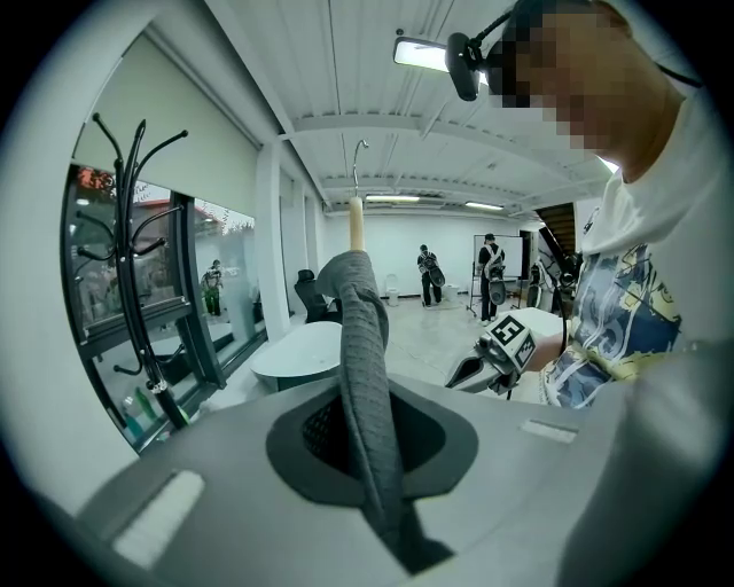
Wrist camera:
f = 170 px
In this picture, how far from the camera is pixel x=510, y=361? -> About 0.25 metres
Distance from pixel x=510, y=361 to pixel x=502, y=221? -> About 6.37 metres
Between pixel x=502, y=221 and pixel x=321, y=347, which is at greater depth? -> Pixel x=502, y=221
